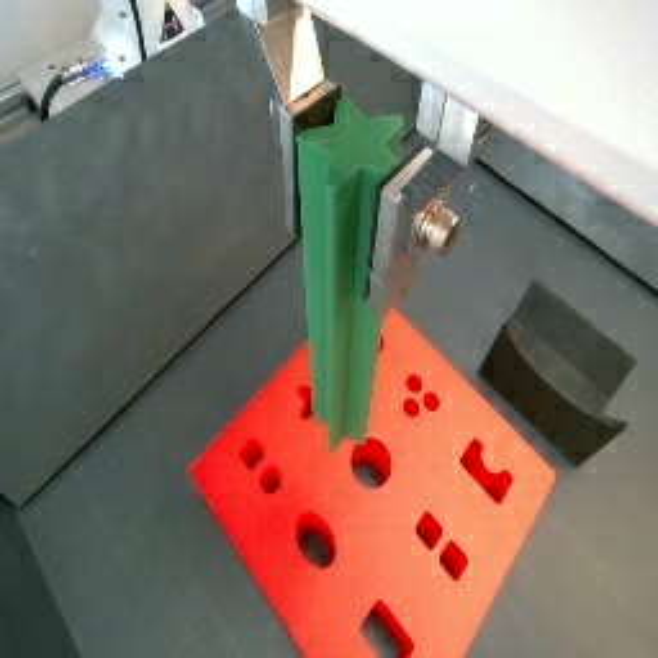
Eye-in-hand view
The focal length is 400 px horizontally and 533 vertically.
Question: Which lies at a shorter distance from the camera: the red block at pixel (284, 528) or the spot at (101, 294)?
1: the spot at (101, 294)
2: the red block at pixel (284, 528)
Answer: 2

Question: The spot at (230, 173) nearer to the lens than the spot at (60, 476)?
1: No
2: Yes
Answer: 1

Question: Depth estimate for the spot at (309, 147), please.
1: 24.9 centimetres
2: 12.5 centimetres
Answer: 2

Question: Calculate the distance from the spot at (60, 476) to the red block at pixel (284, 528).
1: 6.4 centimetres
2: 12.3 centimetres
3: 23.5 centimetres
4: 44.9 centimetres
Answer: 3

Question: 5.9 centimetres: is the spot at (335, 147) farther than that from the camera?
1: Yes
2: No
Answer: 1

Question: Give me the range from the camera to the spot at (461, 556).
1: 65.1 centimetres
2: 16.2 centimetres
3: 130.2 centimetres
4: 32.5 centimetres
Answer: 4

